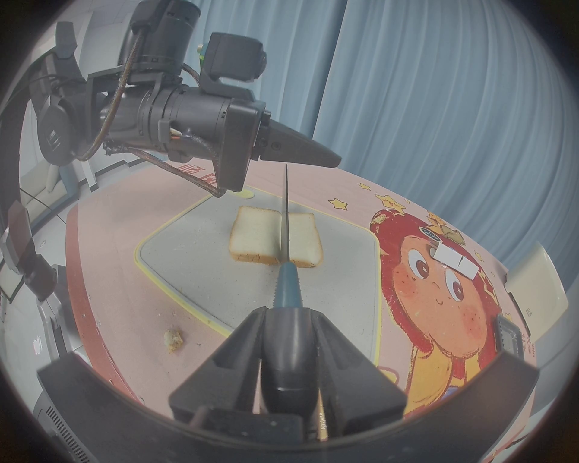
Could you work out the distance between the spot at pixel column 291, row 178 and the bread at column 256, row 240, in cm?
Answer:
~20.7 centimeters
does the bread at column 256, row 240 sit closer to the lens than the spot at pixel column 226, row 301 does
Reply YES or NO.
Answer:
NO
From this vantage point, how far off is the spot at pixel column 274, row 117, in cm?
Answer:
That's 88.5 centimeters.
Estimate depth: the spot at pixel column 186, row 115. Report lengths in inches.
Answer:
About 3.0 inches from the camera.
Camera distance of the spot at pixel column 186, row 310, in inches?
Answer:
About 4.1 inches.
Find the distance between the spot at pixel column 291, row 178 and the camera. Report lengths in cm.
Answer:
Its depth is about 32.0 centimeters.
